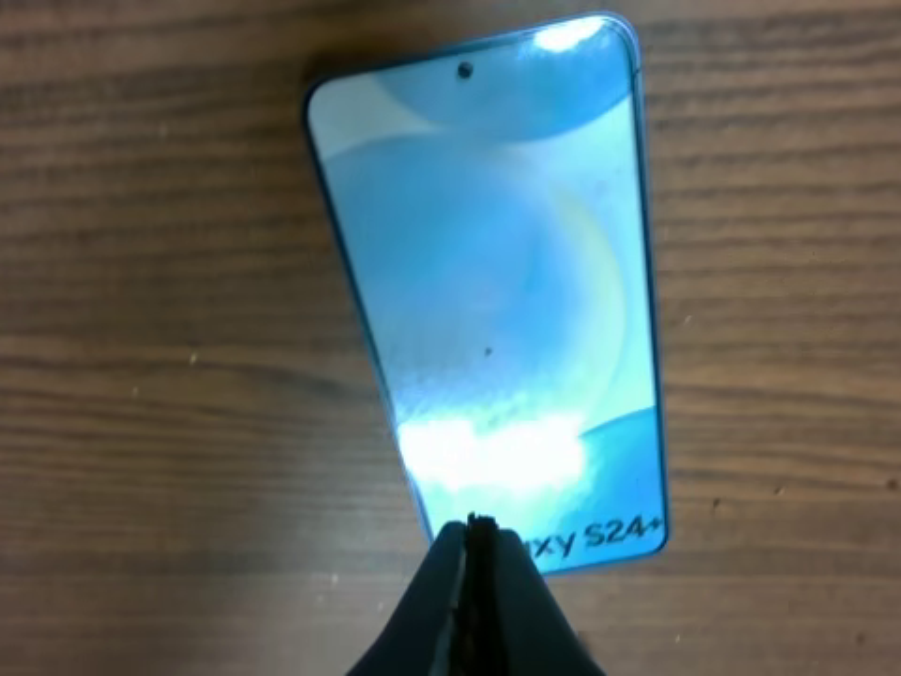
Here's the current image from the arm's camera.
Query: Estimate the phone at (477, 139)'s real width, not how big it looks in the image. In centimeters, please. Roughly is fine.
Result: Roughly 7 cm.
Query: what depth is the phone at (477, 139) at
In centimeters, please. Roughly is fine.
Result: Roughly 14 cm.
